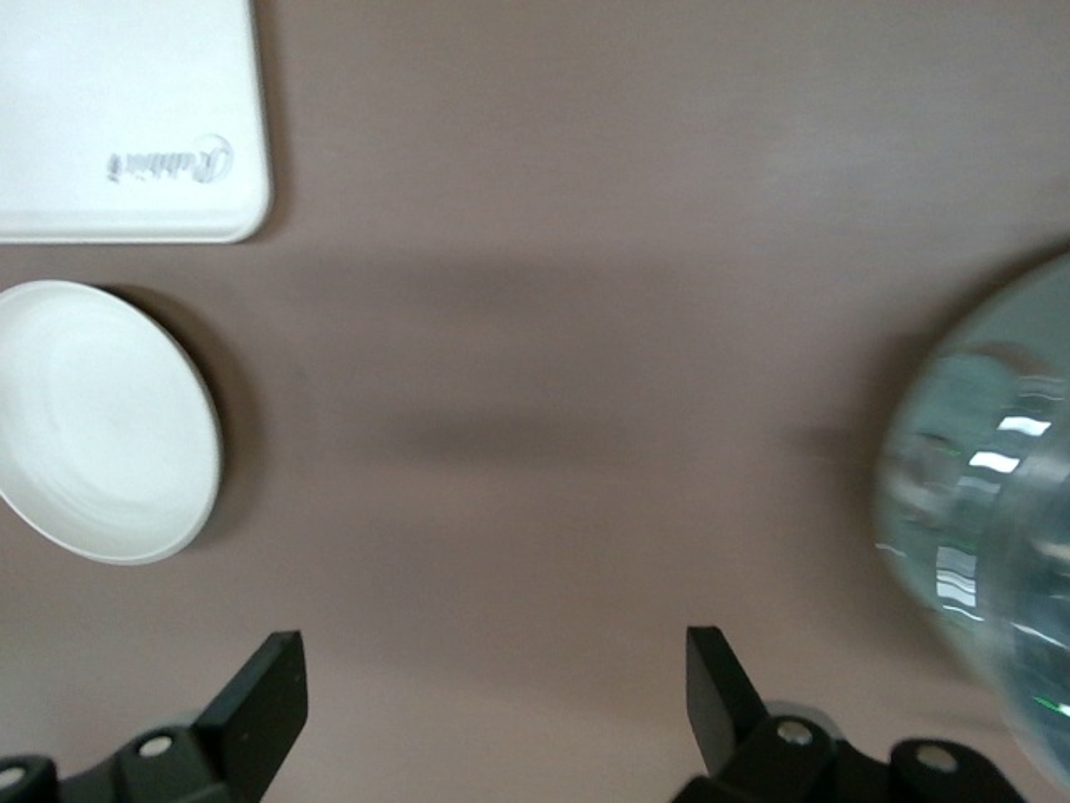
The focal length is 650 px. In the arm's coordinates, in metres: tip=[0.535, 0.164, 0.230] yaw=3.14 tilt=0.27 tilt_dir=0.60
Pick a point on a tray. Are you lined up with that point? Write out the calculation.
Tray: at (126, 119)
Spot straight below the gripper: (602, 405)
Error right in the picture ≈ -0.287 m
Error up in the picture ≈ 0.168 m
Picture right, in the arm's axes = (cos(yaw), sin(yaw)) = (cos(3.14), sin(3.14)) = (-1.000, 0.002)
Picture up, in the arm's axes = (-sin(yaw), cos(yaw)) = (-0.002, -1.000)
Move = error right · picture right + error up · picture up = -0.287 · (-1.000, 0.002) + 0.168 · (-0.002, -1.000) = (0.287, -0.169) m
New position = tip + move = (0.535, 0.164) + (0.287, -0.169) = (0.822, -0.005) m
Distance to move = √(0.287² + (-0.169)²) = 0.333 m
Lined up (within 0.02 m)? 0.333 ≥ 0.02, so no
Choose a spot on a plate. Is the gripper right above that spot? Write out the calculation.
Plate: at (107, 422)
Spot straight below the gripper: (602, 405)
Error right in the picture ≈ -0.350 m
Error up in the picture ≈ -0.029 m
Picture right, in the arm's axes = (cos(yaw), sin(yaw)) = (cos(3.14), sin(3.14)) = (-1.000, 0.002)
Picture up, in the arm's axes = (-sin(yaw), cos(yaw)) = (-0.002, -1.000)
Move = error right · picture right + error up · picture up = -0.350 · (-1.000, 0.002) + (-0.029) · (-0.002, -1.000) = (0.350, 0.028) m
New position = tip + move = (0.535, 0.164) + (0.350, 0.028) = (0.885, 0.192) m
Distance to move = √(0.350² + 0.028²) = 0.351 m
Lined up (within 0.02 m)? 0.351 ≥ 0.02, so no
